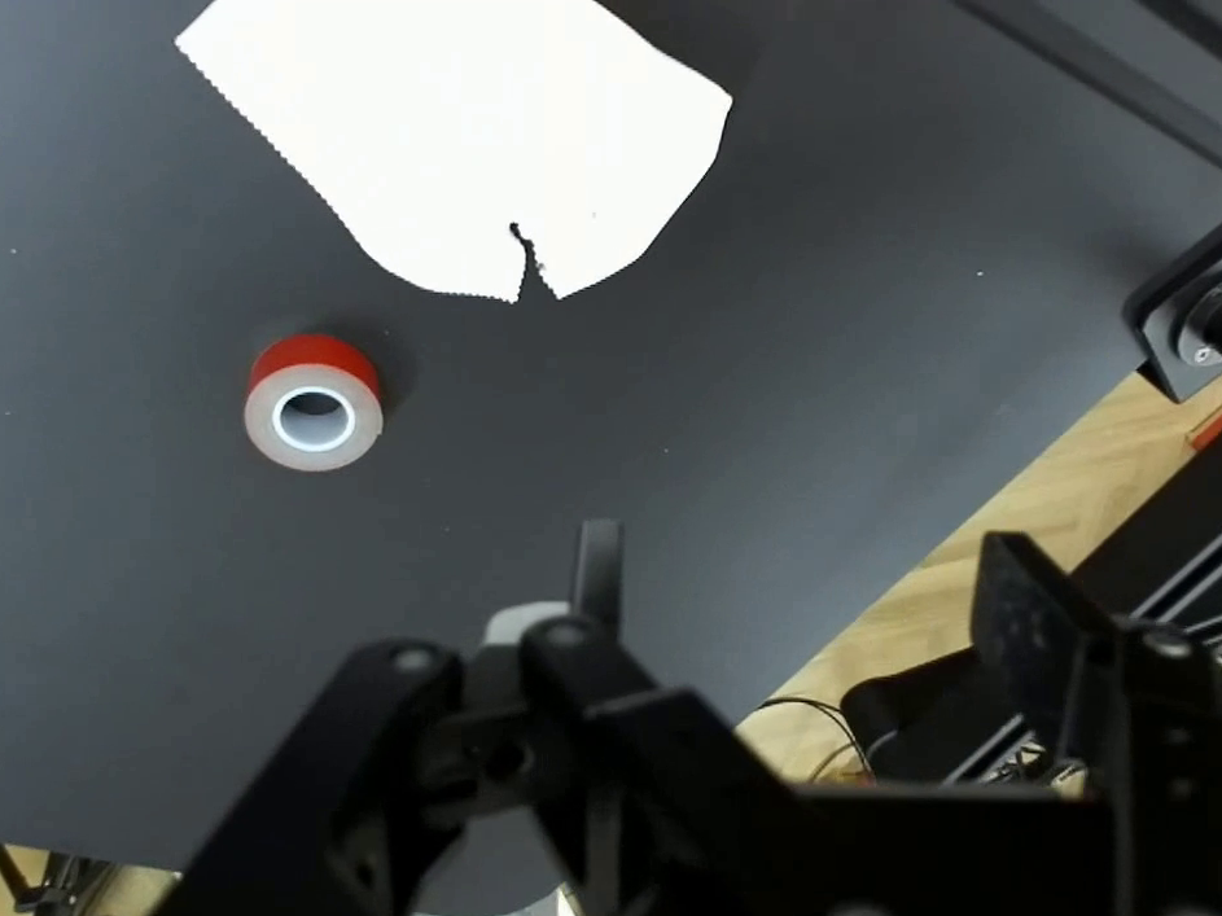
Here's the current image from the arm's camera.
Hit the red tape roll from its right side, as seen in the image: would it move toward the picture's middle? -> no
If you kept only the pixel columns with index below width / 2, would the red tape roll still be visible? -> yes
